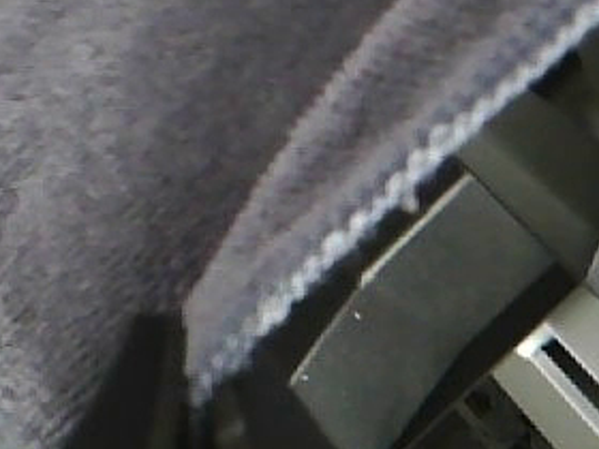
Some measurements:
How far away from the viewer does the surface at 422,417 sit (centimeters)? Approximately 35.1 cm.
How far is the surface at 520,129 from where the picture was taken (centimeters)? Approximately 25.1 cm.
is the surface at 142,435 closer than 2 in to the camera No.
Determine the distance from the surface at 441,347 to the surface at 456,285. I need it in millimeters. Approximately 26 mm.
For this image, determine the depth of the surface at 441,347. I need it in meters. Approximately 0.342 m.
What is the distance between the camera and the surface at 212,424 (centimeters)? Approximately 9.5 cm.
